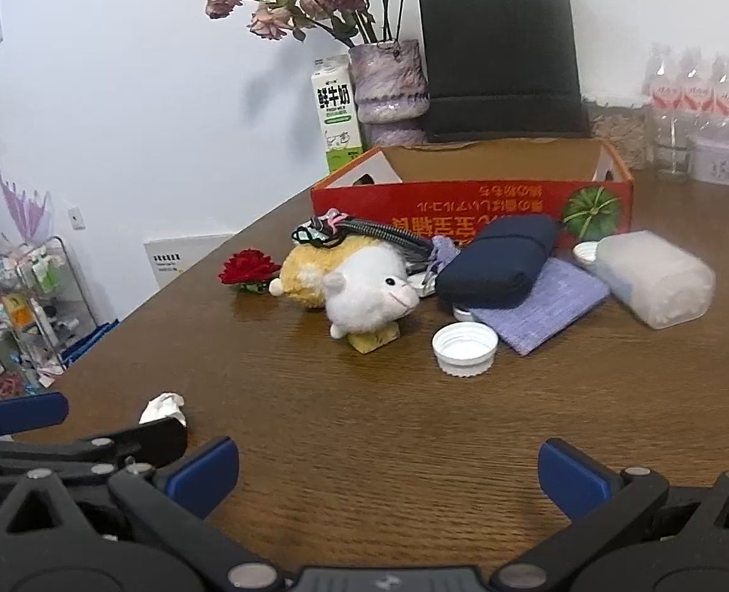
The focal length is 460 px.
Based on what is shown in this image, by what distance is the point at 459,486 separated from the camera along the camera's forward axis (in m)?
0.213

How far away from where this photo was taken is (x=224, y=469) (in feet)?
0.382

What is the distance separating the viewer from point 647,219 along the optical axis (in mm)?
471

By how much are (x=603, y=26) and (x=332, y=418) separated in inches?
31.77

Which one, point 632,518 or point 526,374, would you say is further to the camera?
point 526,374

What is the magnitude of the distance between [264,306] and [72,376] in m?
0.214

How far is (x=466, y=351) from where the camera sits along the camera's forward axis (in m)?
0.285

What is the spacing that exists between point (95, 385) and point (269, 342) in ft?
0.574

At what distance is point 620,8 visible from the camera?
2.003ft

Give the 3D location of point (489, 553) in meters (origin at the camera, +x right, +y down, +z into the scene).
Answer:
(0.054, 0.113, 0.175)

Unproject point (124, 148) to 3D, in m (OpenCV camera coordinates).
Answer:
(-0.749, -0.470, 1.248)

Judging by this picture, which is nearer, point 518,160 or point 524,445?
point 524,445

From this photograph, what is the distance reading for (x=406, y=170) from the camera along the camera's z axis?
681 mm

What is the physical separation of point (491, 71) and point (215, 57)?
68.8cm

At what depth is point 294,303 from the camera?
42.4cm

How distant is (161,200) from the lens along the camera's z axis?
50.60 inches

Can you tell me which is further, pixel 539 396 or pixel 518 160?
pixel 518 160

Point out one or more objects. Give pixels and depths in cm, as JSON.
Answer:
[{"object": "cap", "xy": [465, 348], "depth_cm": 28.7}]
